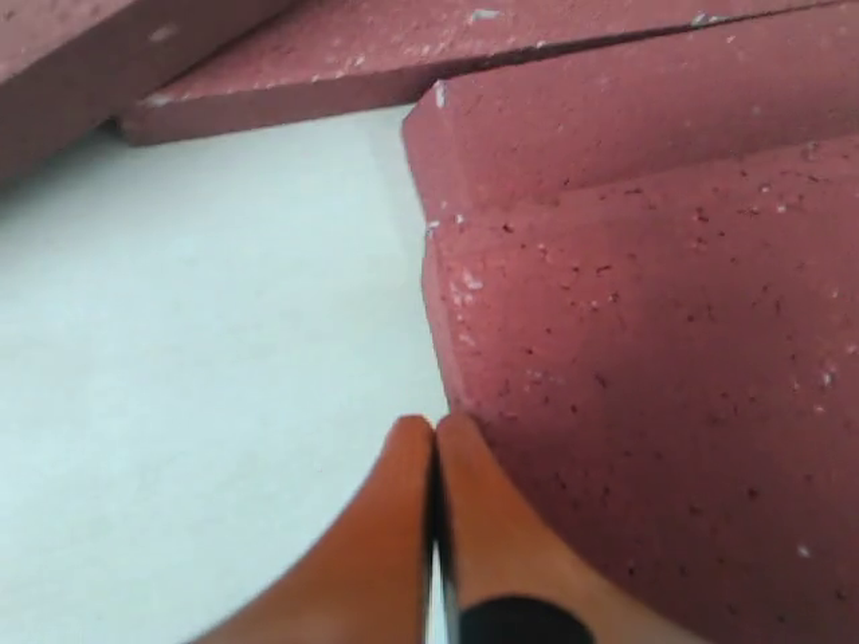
<question>How close are the fingertips to the brick @ x=75, y=59, distance-wise?</question>
<answer>The fingertips are 0.136 m from the brick @ x=75, y=59.</answer>
